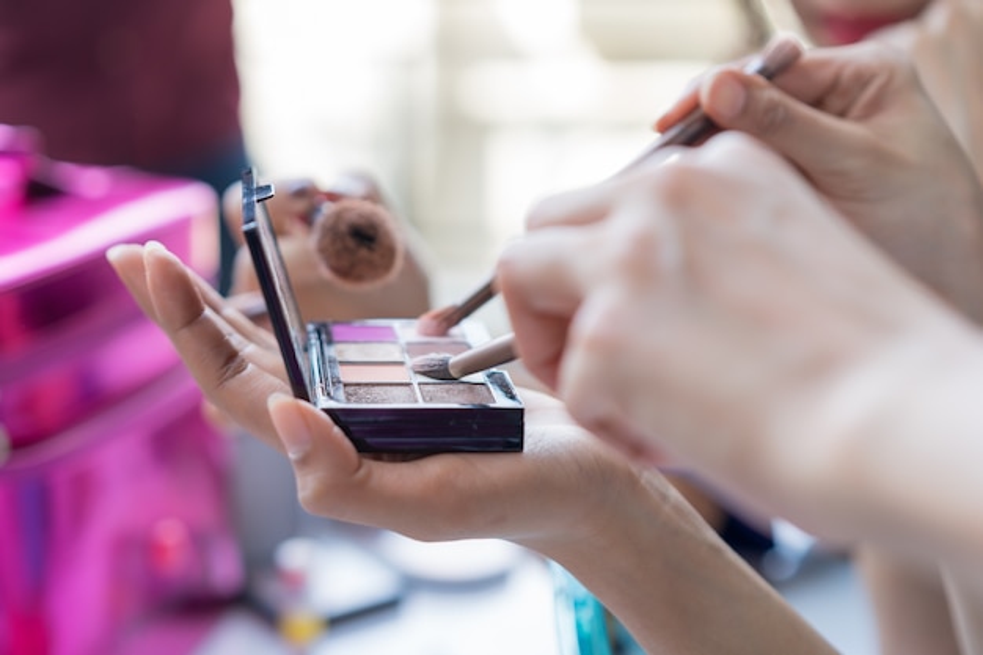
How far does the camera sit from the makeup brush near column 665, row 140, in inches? 20.3 in from the camera.
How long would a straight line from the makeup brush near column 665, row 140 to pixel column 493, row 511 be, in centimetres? roughly 13.0 cm
